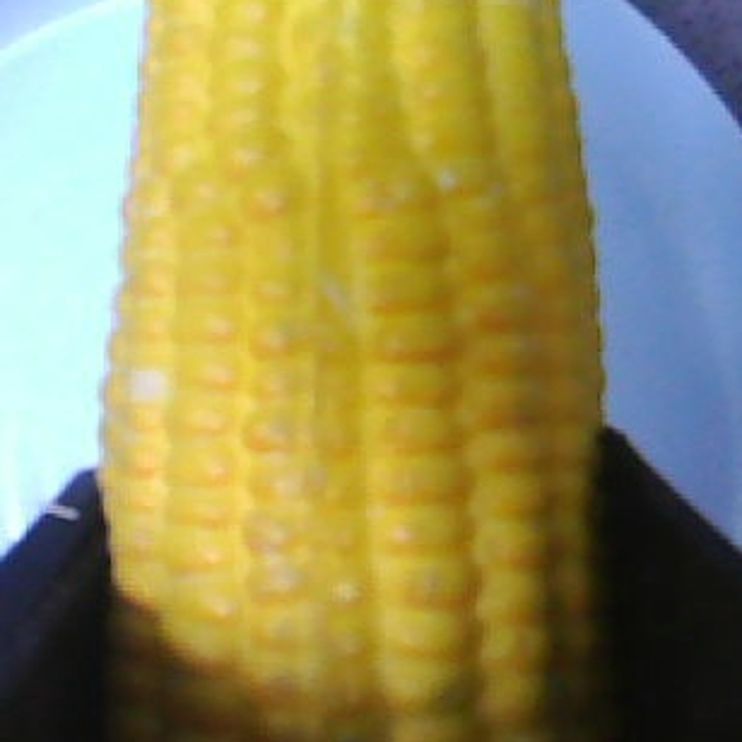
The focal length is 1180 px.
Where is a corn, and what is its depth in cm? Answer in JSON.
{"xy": [355, 381], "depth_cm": 9.0}
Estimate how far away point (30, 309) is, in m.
0.20
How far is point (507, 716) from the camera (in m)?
0.09
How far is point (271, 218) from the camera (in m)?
0.09
